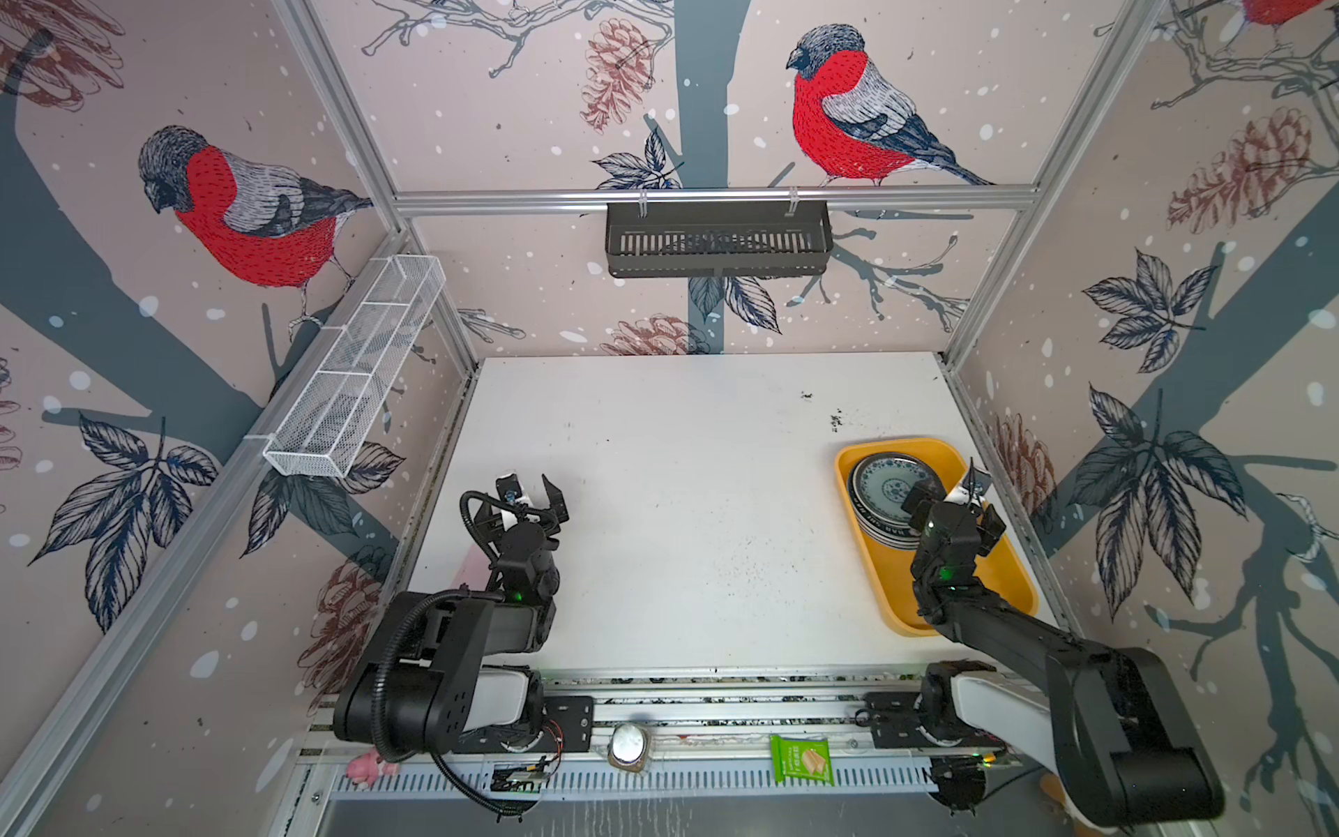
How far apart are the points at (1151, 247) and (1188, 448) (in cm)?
28.4
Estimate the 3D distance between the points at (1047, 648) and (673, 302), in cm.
90.0
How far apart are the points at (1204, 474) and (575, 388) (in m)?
1.072
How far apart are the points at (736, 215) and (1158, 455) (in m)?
0.745
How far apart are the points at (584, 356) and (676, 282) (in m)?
0.312
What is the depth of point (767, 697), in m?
0.780
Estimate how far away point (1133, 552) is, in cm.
75.8
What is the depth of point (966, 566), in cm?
67.3
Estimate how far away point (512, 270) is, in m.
1.082
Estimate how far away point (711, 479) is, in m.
1.019
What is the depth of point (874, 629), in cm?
83.7
